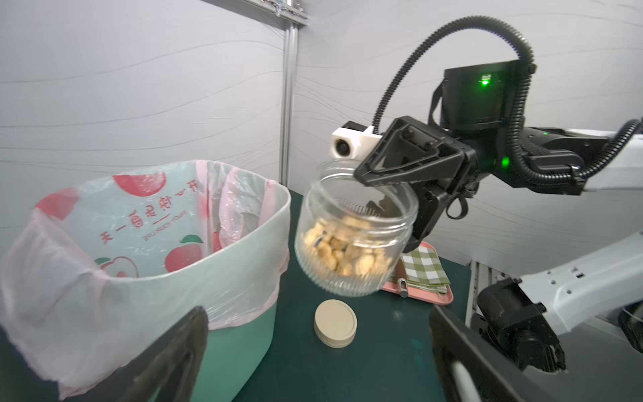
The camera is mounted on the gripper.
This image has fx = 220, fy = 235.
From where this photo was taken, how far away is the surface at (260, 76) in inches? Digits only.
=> 29.9
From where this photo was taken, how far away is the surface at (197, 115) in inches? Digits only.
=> 24.7
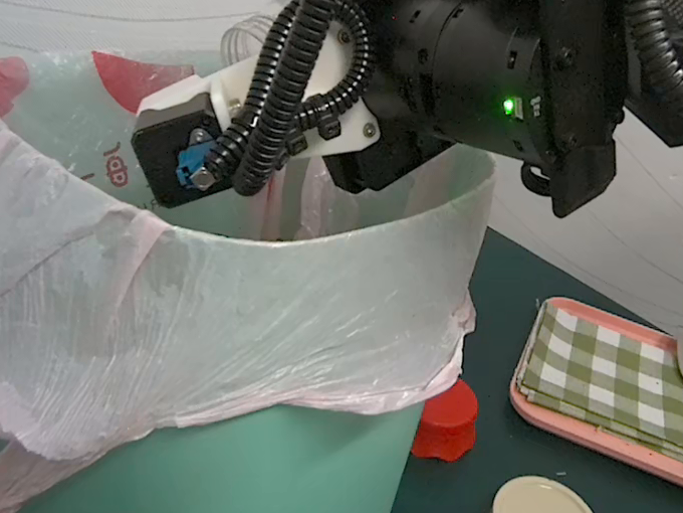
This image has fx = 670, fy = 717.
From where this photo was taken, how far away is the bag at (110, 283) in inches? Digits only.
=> 9.8
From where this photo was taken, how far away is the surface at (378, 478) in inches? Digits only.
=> 14.7
